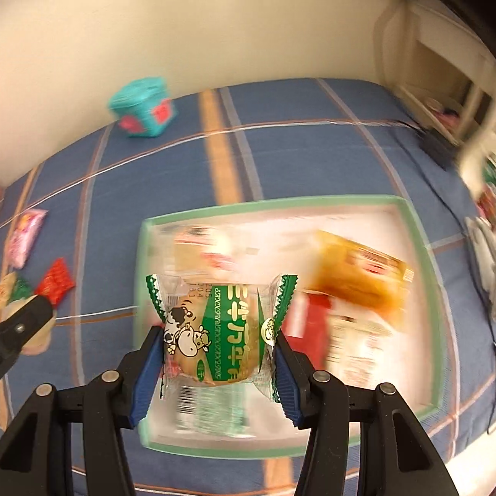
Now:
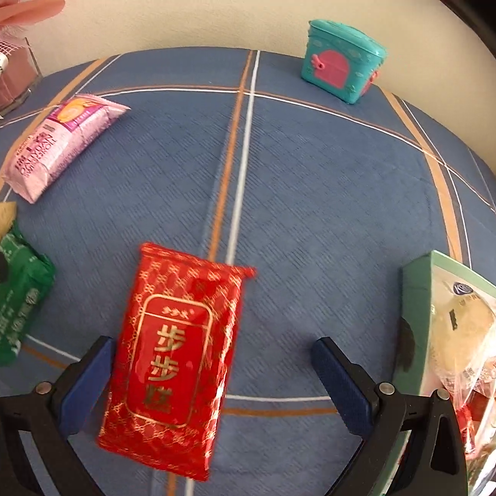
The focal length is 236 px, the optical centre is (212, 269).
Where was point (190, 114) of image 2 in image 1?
[69, 203]
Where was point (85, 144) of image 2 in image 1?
[34, 235]
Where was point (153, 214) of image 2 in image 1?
[59, 256]
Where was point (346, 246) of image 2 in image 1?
[122, 237]
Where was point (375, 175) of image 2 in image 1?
[148, 187]
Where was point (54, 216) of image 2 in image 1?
[31, 270]
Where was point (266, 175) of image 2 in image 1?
[93, 222]
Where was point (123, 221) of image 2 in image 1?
[52, 263]
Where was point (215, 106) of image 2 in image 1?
[77, 193]
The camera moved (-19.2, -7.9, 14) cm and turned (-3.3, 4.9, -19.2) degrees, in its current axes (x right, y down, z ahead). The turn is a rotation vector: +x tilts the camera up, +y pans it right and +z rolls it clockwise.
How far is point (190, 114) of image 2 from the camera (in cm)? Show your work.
Same point in image 1: (69, 203)
Lens distortion: too large to triangulate
Depth by eye ≈ 15.4 cm
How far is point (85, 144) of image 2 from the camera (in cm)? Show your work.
Same point in image 1: (34, 235)
Lens distortion: too large to triangulate
Depth by eye ≈ 14.1 cm
